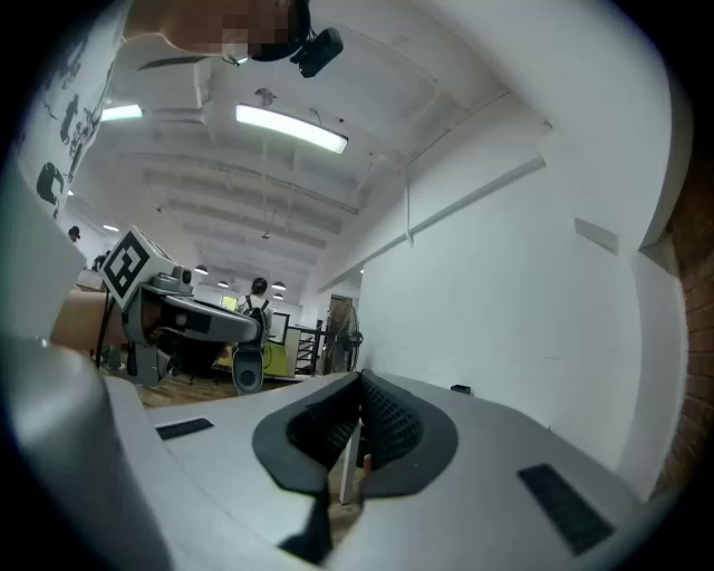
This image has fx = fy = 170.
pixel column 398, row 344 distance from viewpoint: 150 cm
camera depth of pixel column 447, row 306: 114 cm
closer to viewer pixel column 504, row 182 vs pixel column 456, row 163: pixel column 504, row 182
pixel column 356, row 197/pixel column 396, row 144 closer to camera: pixel column 396, row 144
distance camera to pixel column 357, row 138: 189 cm
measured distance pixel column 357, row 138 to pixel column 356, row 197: 118 cm
